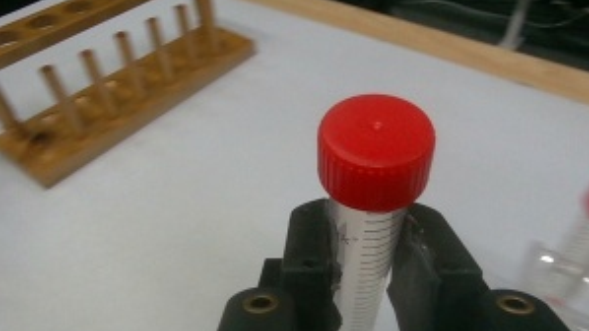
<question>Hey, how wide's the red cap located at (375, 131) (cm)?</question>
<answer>Approx. 1.8 cm</answer>
